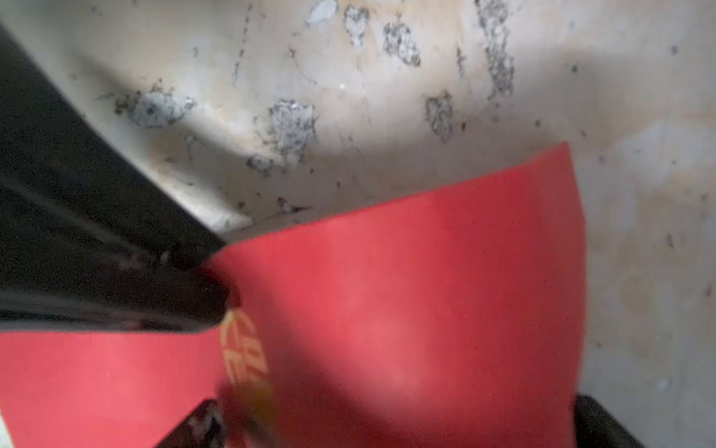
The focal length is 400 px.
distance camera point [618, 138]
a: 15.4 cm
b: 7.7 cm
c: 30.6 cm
b
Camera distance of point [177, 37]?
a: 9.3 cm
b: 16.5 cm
a
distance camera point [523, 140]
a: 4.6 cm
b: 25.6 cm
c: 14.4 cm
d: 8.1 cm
d
